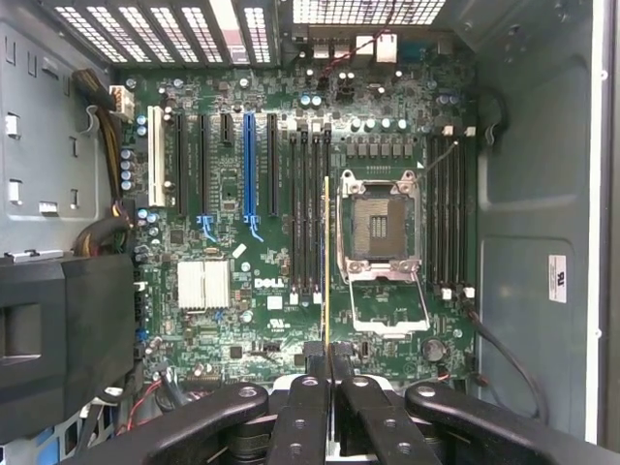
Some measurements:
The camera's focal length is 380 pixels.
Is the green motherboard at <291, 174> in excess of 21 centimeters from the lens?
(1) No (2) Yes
(2)
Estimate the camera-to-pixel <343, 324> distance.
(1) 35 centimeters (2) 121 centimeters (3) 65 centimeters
(1)
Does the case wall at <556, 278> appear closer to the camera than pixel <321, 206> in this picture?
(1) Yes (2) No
(1)
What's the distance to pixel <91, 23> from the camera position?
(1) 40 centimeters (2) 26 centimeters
(2)
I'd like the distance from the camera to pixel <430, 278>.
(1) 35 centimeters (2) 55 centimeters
(1)
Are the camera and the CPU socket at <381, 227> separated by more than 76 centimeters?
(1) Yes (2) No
(2)
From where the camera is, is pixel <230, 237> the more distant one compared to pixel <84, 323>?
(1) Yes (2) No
(1)
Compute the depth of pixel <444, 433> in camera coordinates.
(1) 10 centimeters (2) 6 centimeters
(1)
